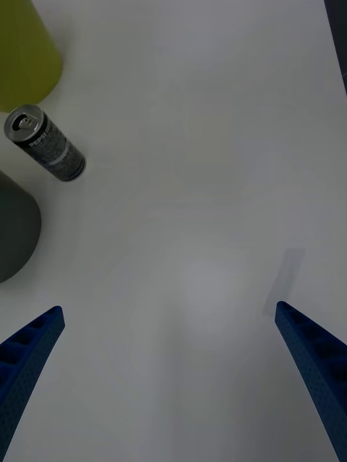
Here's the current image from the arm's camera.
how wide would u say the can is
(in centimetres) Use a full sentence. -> From the image, the width of the can is estimated at 4.9 cm.
